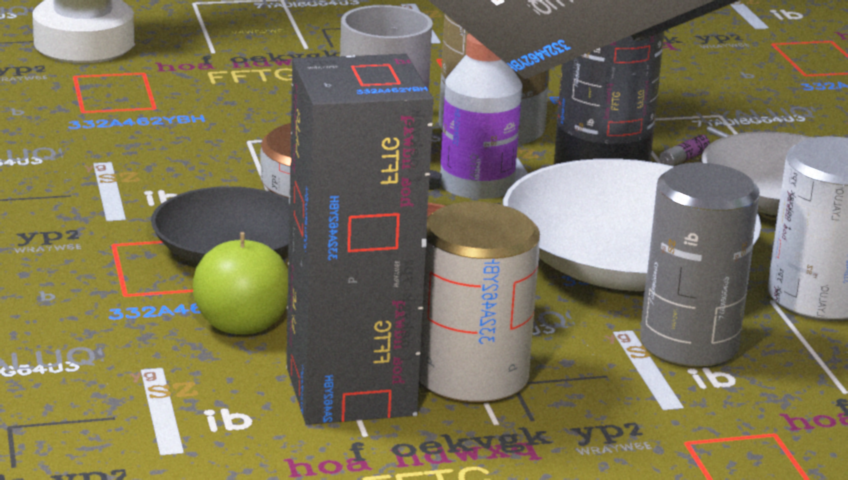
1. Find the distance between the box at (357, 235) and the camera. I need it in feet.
Around 4.0 ft.
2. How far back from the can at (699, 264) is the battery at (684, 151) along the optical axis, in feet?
Around 1.1 ft.
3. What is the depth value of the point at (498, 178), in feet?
Around 5.1 ft.
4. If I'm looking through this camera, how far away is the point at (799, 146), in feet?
Around 4.6 ft.
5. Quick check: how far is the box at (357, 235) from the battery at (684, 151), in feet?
Around 1.6 ft.
